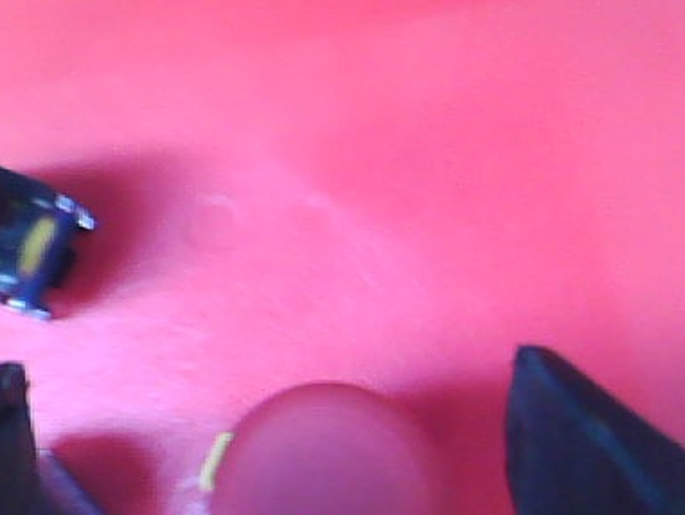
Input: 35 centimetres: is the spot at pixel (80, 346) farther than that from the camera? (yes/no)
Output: no
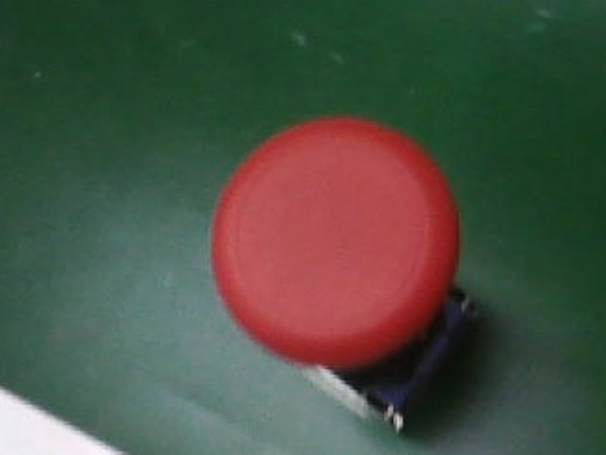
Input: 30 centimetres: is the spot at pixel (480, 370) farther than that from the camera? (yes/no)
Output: no
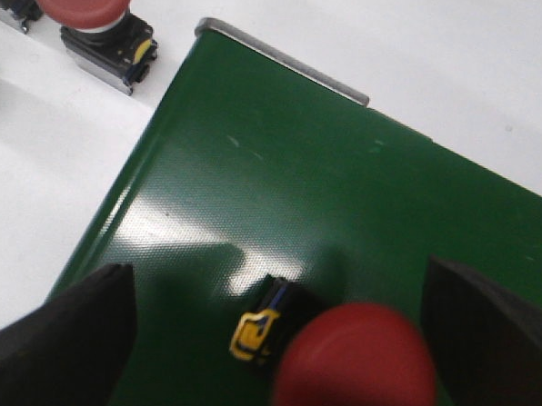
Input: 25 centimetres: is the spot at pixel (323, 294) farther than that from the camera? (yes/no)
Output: no
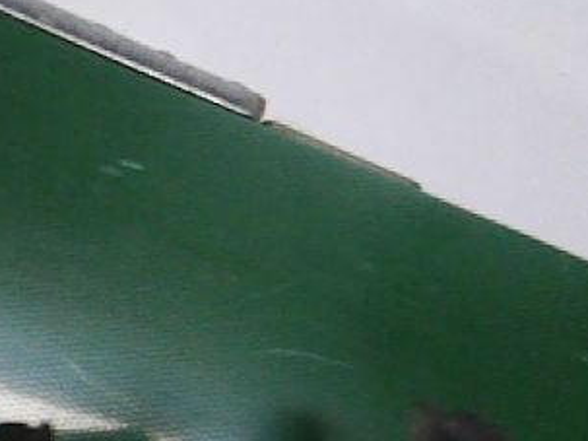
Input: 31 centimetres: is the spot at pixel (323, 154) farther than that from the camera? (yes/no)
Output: no
